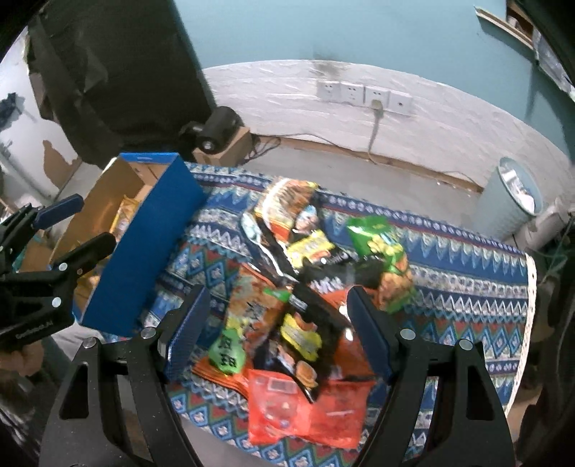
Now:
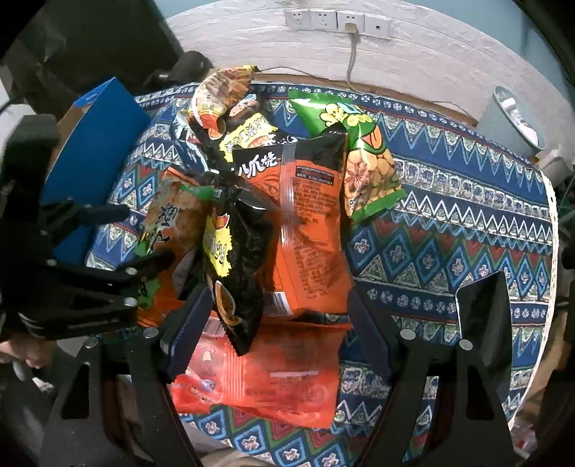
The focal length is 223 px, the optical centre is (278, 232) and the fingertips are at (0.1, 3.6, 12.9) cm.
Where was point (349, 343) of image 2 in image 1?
[372, 392]
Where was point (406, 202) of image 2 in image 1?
[416, 298]
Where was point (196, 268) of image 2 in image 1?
[268, 344]
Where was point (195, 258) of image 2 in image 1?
[267, 337]
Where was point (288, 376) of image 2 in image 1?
[336, 414]
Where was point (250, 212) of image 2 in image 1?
[333, 326]
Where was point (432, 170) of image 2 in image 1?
[437, 273]
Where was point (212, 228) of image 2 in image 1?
[297, 328]
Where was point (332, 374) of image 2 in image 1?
[361, 412]
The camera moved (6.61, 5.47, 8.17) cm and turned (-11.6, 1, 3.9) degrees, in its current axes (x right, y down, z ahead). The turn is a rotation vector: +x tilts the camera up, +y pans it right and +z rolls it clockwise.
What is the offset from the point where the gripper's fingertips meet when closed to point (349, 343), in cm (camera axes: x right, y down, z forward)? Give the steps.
Same point in image 1: (372, 392)
Lens distortion: too large to triangulate
Estimated depth: about 16.6 cm
Right of the camera: about 6.1 cm
Down from the camera: about 9.5 cm
From the fingertips = (right, down, depth) - fingertips = (6.1, 9.5, 16.6) - (0.1, 3.6, 12.9) = (6.0, 5.9, 3.7) cm
Would the fingertips close on that exact spot? no
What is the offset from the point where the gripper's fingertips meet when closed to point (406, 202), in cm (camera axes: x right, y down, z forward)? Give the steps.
Same point in image 1: (416, 298)
Lens distortion: too large to triangulate
Estimated depth: about 19.1 cm
Right of the camera: about 12.7 cm
Down from the camera: about -3.0 cm
From the fingertips = (right, down, depth) - fingertips = (12.7, -3.0, 19.1) - (0.1, 3.6, 12.9) = (12.6, -6.6, 6.2) cm
Would the fingertips close on that exact spot? no
